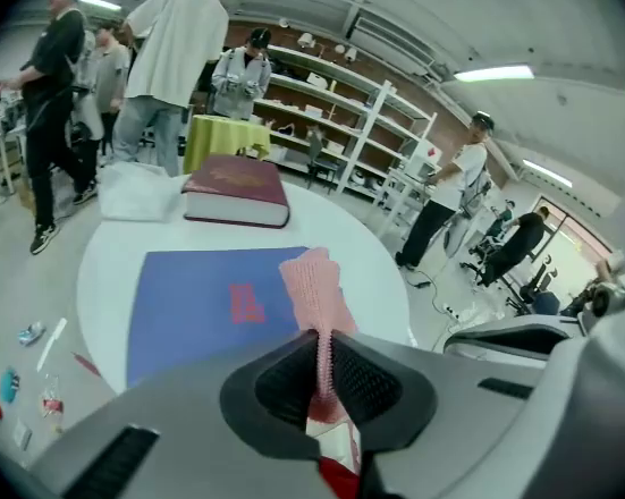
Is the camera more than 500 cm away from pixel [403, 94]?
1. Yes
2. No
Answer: 2.
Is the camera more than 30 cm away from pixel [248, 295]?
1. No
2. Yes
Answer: 1.
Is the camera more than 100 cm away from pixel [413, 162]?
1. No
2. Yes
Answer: 2.
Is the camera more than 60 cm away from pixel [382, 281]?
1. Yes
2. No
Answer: 2.
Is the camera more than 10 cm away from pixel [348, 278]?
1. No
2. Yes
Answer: 2.
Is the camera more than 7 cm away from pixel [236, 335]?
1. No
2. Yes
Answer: 2.
